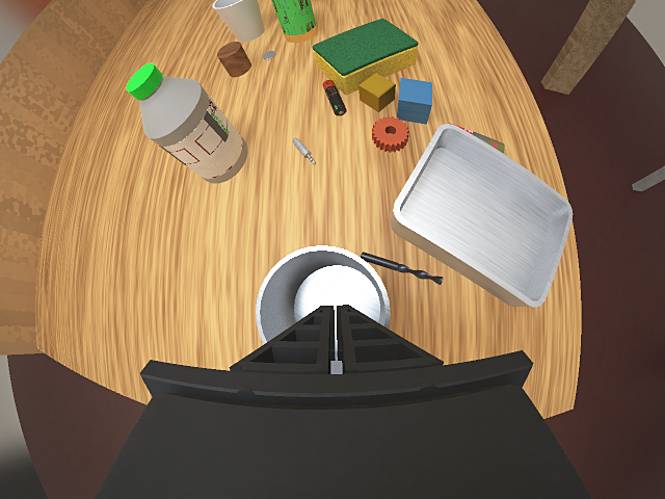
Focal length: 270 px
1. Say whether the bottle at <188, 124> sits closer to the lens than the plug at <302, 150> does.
Yep
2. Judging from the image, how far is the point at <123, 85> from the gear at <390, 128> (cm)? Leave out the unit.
56
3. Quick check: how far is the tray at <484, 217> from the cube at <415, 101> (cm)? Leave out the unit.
13
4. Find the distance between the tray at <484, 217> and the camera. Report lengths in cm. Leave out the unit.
24
